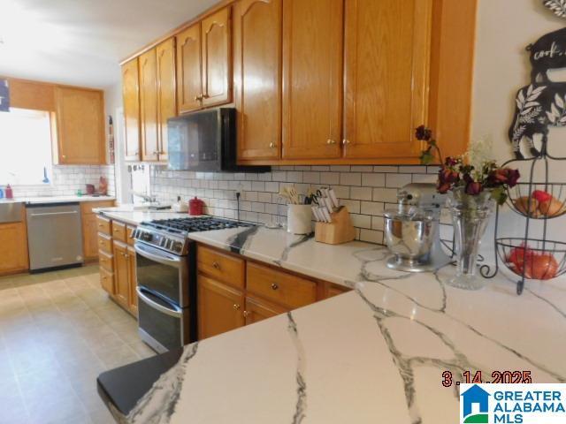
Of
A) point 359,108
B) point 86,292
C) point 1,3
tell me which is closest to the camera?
point 359,108

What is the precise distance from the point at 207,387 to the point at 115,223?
291 cm

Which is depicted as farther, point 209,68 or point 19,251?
point 19,251

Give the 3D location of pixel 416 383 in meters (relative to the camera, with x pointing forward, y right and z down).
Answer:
(0.72, 0.26, 0.34)

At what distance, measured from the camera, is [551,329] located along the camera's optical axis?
3.28ft

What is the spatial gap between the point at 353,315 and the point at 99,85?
17.2 ft

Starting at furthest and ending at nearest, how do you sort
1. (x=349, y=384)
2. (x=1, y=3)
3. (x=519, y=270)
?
(x=1, y=3) > (x=519, y=270) > (x=349, y=384)

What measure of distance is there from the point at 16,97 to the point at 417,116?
5093 mm

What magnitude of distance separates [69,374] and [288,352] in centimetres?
220

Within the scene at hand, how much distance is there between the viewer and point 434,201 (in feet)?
5.36

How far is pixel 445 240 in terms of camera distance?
1730 millimetres

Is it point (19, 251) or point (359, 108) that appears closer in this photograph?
point (359, 108)

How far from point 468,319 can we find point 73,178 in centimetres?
566

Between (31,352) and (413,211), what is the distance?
2826 mm

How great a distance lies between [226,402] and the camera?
25.9 inches

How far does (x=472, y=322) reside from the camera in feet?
3.34

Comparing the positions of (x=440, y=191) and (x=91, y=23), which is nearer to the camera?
(x=440, y=191)

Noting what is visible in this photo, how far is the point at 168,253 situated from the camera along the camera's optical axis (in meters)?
2.38

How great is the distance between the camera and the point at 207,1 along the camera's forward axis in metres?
2.43

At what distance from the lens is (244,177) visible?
2.86 metres

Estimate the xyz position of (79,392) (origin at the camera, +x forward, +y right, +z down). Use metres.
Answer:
(2.19, -1.22, 1.08)

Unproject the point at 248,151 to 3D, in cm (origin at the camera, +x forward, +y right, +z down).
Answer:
(233, -22, -38)

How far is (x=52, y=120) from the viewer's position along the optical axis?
502 cm
